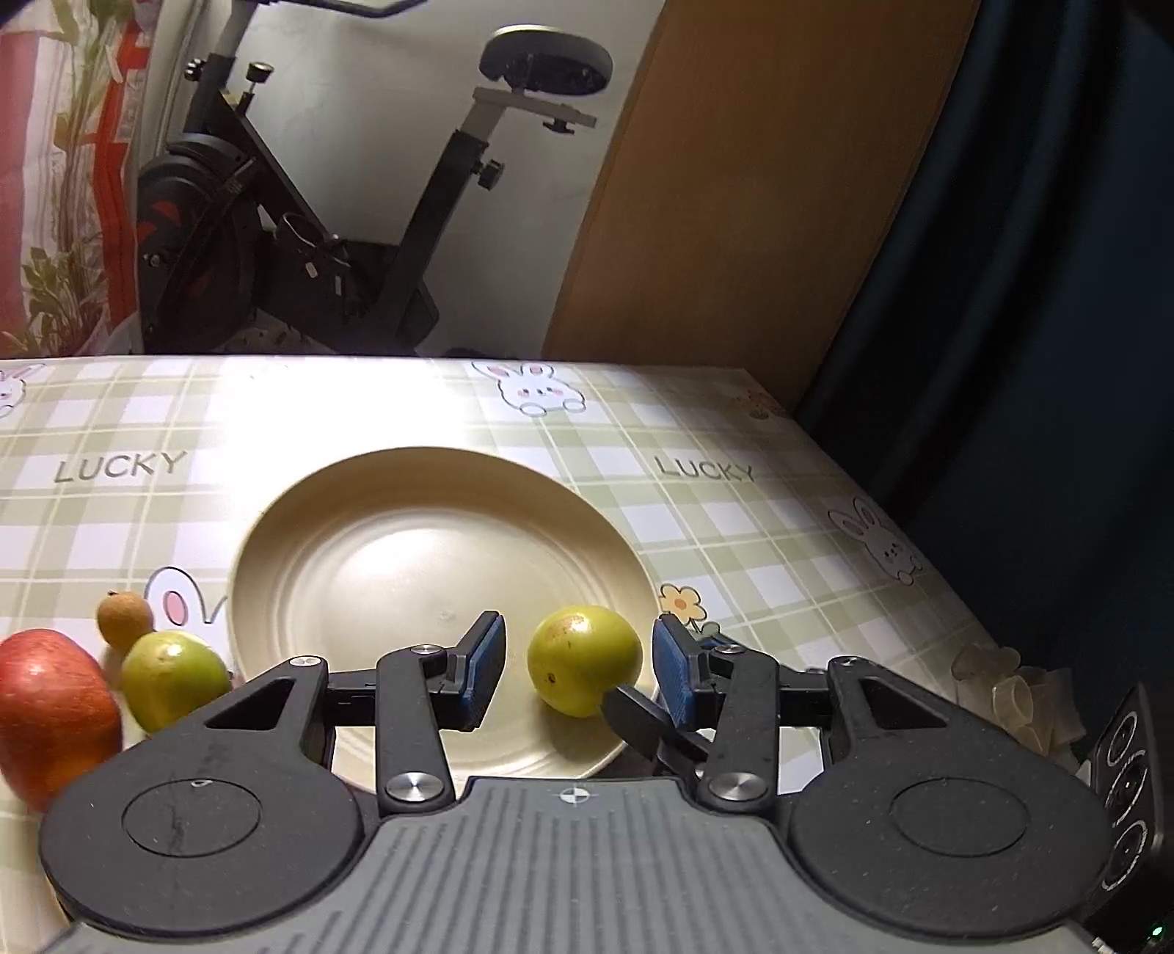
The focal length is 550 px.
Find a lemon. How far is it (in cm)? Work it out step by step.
Location: (585, 650)
Edge pixels: (537, 693), (625, 620)
Apparent size = sqrt((625 - 537)^2 + (693 - 620)^2) = 114 px
Physical size: about 4.7 cm
Depth = focal length * physical size / apparent size = 550 * 4.7 / 114 = 22.7 cm
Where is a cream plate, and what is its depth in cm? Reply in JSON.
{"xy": [381, 555], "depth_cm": 25.9}
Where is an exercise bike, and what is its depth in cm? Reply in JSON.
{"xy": [210, 263], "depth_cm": 86.2}
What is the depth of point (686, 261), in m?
0.55
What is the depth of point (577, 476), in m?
0.36
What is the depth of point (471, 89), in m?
0.92
